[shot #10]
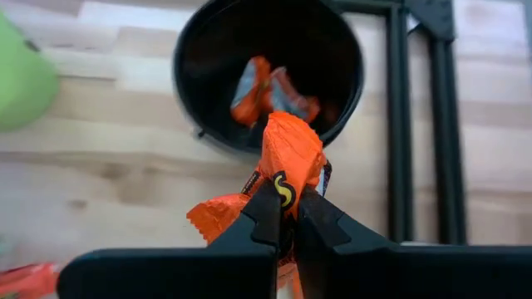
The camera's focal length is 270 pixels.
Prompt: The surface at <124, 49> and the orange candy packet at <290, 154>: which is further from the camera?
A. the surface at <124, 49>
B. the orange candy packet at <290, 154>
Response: A

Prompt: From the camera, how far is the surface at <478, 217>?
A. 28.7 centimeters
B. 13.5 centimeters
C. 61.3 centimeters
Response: A

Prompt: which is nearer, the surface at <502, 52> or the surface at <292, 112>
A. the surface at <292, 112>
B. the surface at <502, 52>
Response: A

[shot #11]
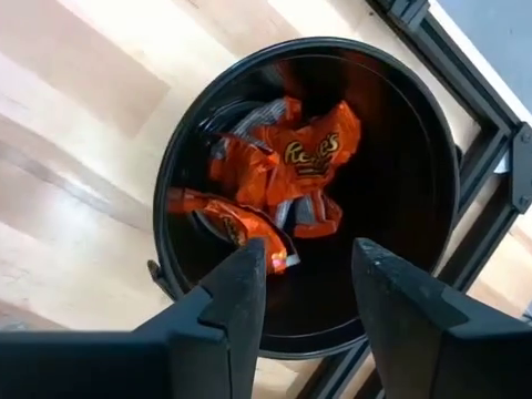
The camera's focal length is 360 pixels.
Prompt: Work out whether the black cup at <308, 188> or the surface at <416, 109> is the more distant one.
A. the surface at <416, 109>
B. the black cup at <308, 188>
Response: B

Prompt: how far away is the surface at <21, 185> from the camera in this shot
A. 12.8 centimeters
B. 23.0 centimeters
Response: B

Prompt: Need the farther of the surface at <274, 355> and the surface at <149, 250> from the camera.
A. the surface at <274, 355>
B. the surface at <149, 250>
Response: B

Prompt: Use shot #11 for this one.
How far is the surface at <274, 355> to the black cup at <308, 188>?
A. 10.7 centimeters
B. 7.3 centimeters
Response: A

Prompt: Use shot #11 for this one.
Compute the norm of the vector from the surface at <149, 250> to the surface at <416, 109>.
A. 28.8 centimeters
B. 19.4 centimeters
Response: B

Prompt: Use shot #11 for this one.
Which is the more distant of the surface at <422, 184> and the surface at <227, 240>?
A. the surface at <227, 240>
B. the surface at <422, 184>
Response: A

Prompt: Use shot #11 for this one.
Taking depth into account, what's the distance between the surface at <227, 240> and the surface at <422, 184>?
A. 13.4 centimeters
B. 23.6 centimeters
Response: A

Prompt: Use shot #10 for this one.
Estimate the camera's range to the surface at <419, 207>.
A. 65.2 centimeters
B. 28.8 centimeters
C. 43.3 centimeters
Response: B

